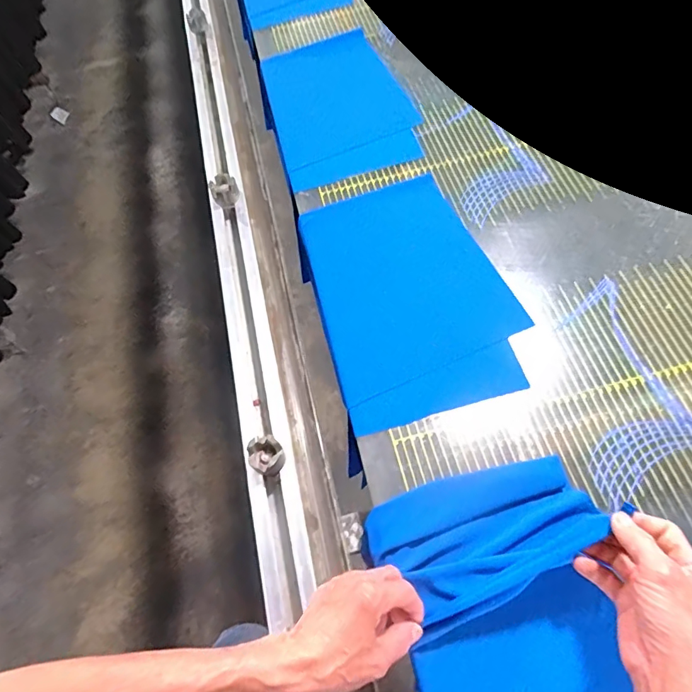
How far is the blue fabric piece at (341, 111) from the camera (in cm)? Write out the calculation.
Opposite edges: (280, 152), (419, 113)
Real span ≈ 24.1 cm
Apparent span = √((419 - 280)² + (152 - 113)²) = 144 px
Focal length ≈ 480 px
Distance = focal length × real span / apparent span = 480 × 24.1 / 144 = 80.3 cm
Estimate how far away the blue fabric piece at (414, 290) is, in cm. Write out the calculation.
Opposite edges: (385, 186), (451, 408)
Real span ≈ 30.6 cm
Apparent span = √((451 - 385)² + (408 - 186)²) = 232 px
Distance = focal length × real span / apparent span = 480 × 30.6 / 232 = 63.3 cm
